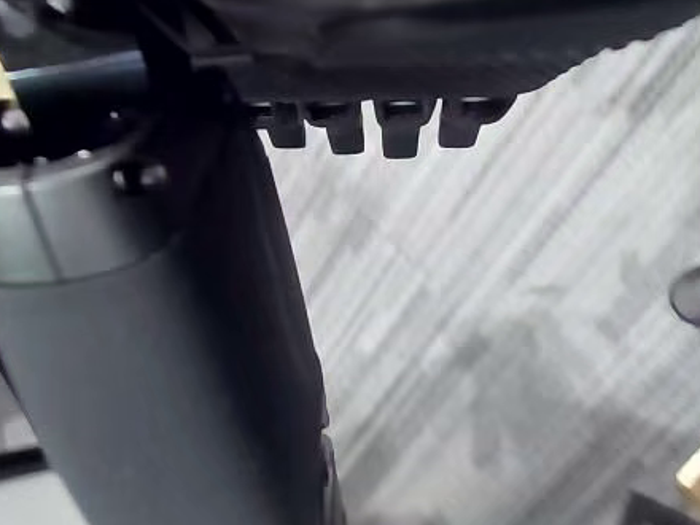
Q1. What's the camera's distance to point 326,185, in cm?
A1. Around 90.5 centimeters.

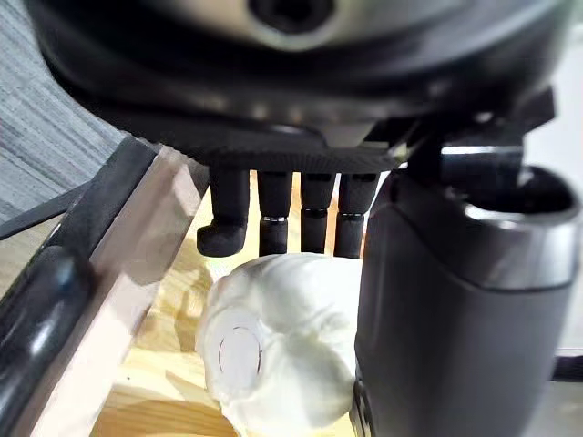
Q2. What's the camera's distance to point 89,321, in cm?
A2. Around 8.8 centimeters.

